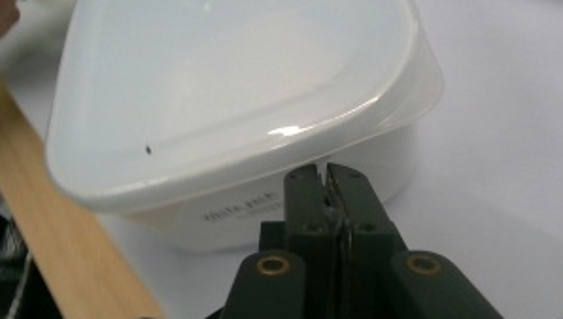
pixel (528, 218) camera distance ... 0.128 m
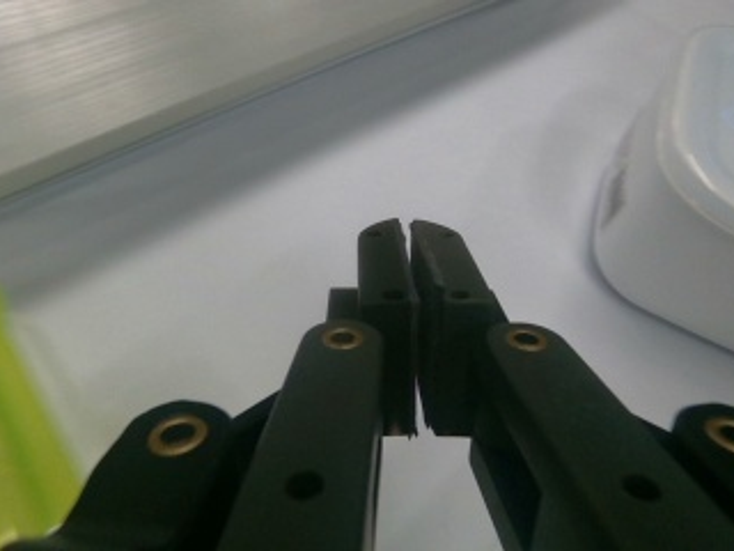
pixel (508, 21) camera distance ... 0.296 m
